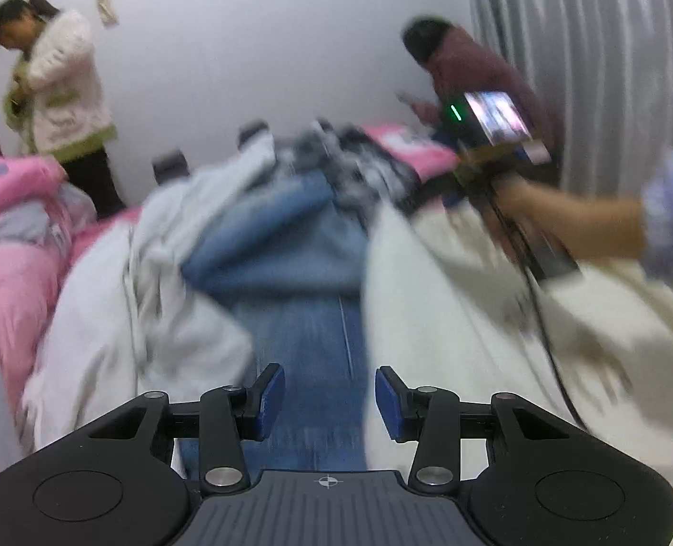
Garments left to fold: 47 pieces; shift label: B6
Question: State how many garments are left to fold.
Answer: There are 47 pieces left to fold.

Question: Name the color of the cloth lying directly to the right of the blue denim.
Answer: Cream or off-white

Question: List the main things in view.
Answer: Clothes, pink bedding, people, a curtain, a handheld device, a gripper

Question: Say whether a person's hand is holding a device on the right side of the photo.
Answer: Yes, a hand on the right is holding a dark device.

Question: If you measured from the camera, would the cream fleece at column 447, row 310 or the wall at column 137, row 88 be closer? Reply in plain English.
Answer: In this photo, of the cream fleece at column 447, row 310 and the wall at column 137, row 88, the one closer to the camera is the cream fleece.

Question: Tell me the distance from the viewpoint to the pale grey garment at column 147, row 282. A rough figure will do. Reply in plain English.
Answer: The camera depth at the pale grey garment at column 147, row 282 is 290 millimetres.

